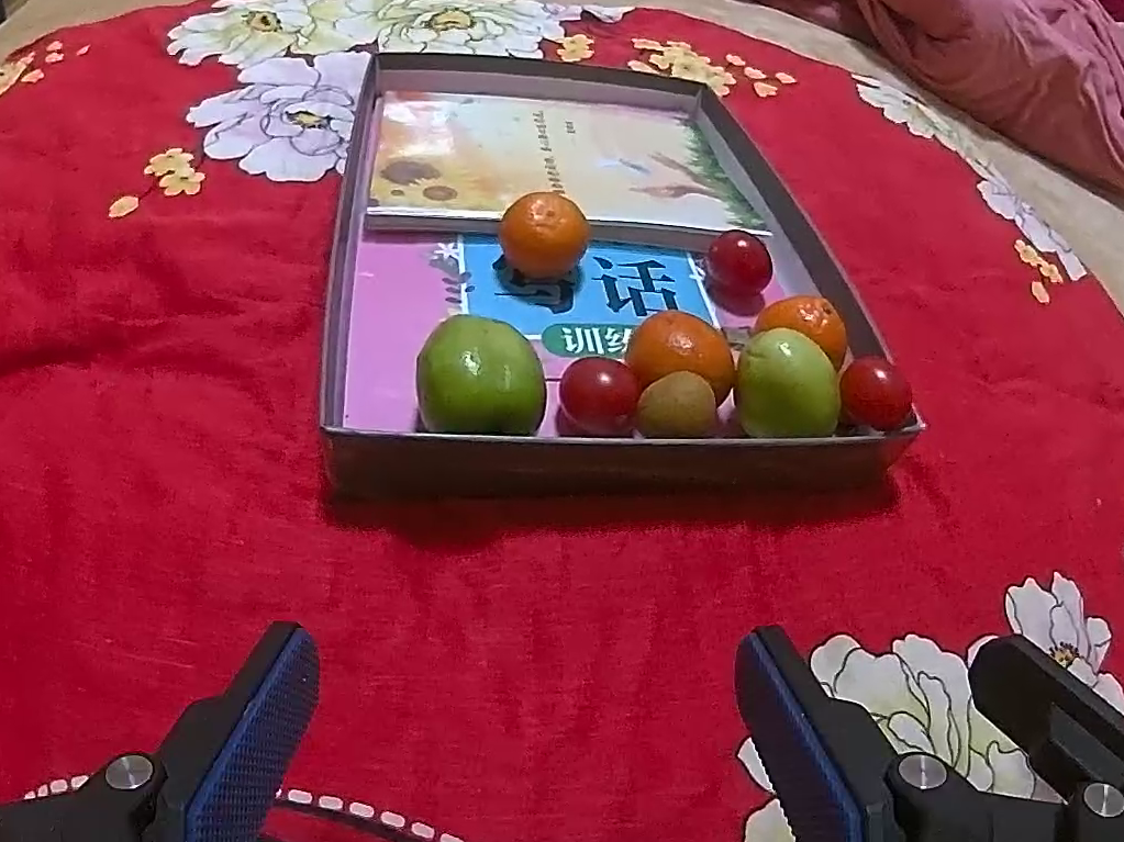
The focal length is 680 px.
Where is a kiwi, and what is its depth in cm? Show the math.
Pixel: (678, 404)
Opposite edges: (638, 404), (716, 404)
Apparent size = 716 − 638 = 78 px
Real size ≈ 2.6 cm
Distance from the camera = focal length × real size ÷ apparent size = 680 × 2.6 ÷ 78 = 22.7 cm
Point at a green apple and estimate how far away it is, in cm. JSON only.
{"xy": [788, 394], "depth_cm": 22.9}
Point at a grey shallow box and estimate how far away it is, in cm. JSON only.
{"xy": [367, 463], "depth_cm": 21.1}
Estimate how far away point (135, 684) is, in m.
0.17
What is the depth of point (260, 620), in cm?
19.1
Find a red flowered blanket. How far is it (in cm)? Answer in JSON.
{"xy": [31, 493], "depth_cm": 19.6}
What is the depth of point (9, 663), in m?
0.16
